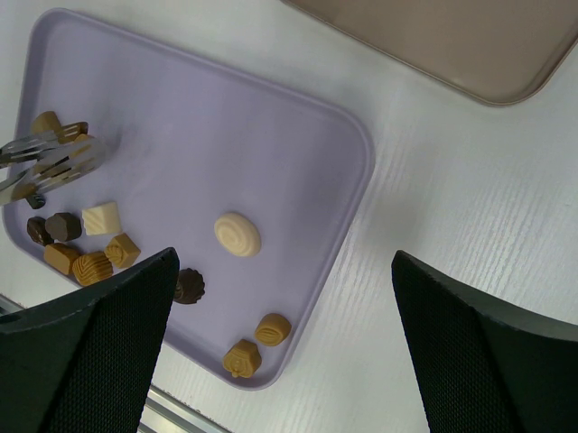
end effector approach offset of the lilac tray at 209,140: 13.2 cm
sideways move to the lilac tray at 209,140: 5.8 cm to the left
